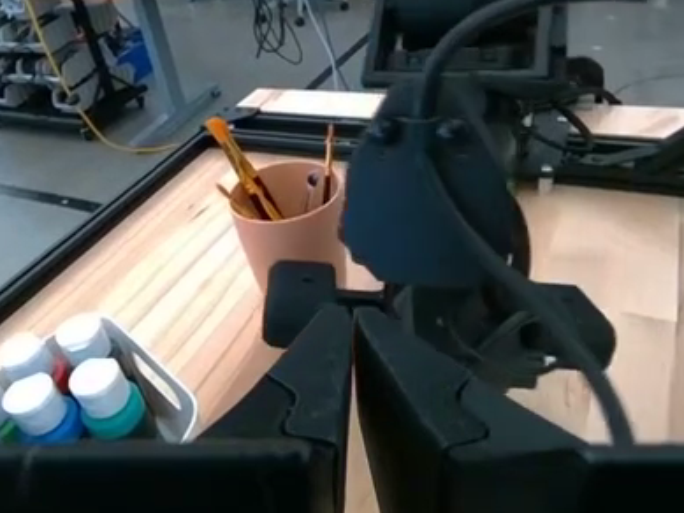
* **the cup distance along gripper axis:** 24 centimetres
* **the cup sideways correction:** 1 centimetre left
